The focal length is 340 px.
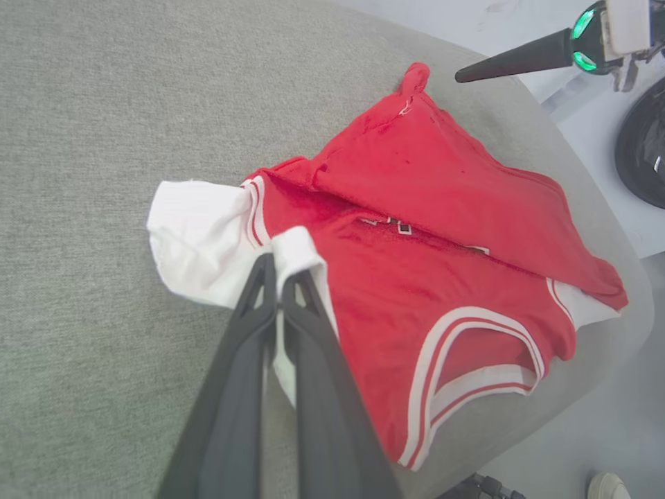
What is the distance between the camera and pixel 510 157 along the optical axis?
1.340ft

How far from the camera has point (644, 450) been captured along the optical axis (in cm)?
82.2

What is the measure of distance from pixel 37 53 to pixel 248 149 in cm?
13.7

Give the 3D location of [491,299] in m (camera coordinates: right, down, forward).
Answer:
(0.126, 0.039, 0.284)

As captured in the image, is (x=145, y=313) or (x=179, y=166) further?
(x=179, y=166)

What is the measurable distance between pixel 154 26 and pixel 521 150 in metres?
0.42

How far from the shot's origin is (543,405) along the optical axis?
0.30 meters

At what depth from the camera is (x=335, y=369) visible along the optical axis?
67 mm

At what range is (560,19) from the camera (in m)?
0.82

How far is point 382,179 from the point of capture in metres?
0.25

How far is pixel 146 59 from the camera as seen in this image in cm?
21.0

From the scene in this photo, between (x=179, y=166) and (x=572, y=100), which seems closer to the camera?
(x=179, y=166)

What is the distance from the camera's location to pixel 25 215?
14.2 centimetres

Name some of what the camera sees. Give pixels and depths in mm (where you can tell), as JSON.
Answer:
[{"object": "garment", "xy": [408, 277], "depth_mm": 245}, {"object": "shoe", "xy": [609, 487]}]

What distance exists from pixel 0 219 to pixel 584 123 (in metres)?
1.30

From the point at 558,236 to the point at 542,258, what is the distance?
39 millimetres

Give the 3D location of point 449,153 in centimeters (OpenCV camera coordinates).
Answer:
(10.9, -9.0, 32.5)

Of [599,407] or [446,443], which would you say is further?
[599,407]
